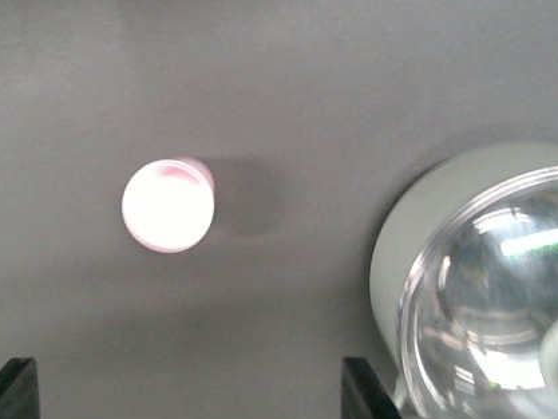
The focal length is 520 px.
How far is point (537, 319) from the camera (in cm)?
45.0
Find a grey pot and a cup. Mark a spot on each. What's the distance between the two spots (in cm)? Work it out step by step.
Grey pot: pixel (451, 204), depth ≈ 38.0 cm
Cup: pixel (167, 204), depth ≈ 46.4 cm
Offset across the image ≈ 21.6 cm
Depth offset = 46.4 - 38.0 = 8.4 cm
Straight-line distance = √(offset across the image² + depth offset²) = √(21.6² + 8.4²) = 23.2 cm
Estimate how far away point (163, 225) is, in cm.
46.4
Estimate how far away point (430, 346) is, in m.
0.442
